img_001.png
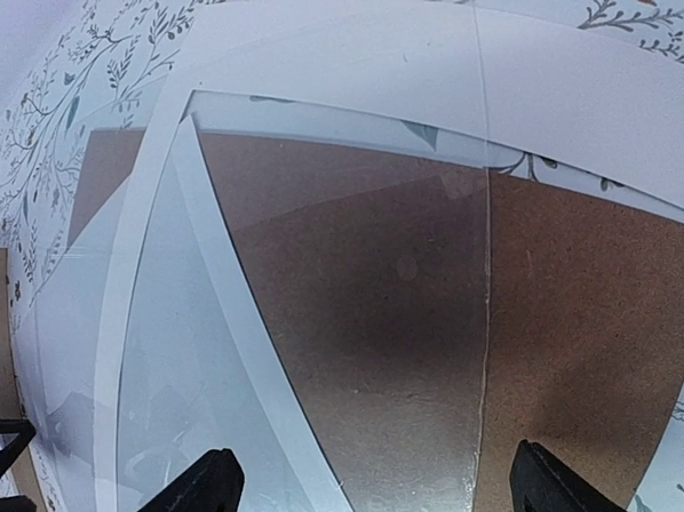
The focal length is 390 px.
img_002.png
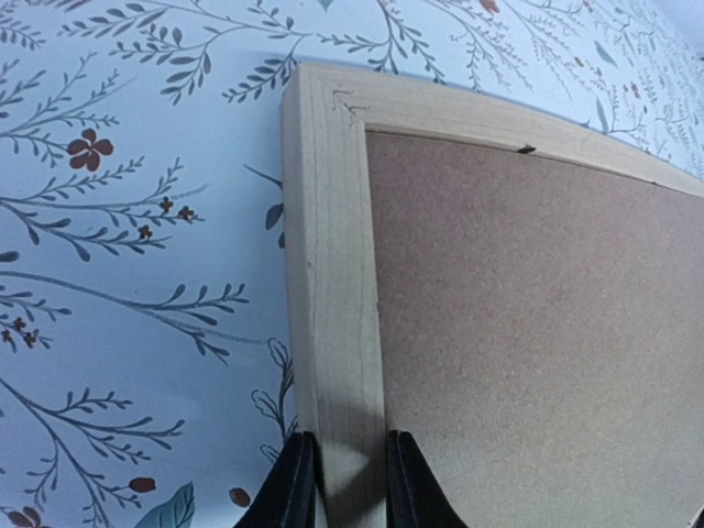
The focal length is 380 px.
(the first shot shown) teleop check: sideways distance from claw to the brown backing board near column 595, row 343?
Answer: With respect to the gripper tips, the lateral displacement of the brown backing board near column 595, row 343 is 6.4cm to the right.
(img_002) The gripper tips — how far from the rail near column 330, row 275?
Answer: From the fingertips, the distance to the rail near column 330, row 275 comes to 4.8cm.
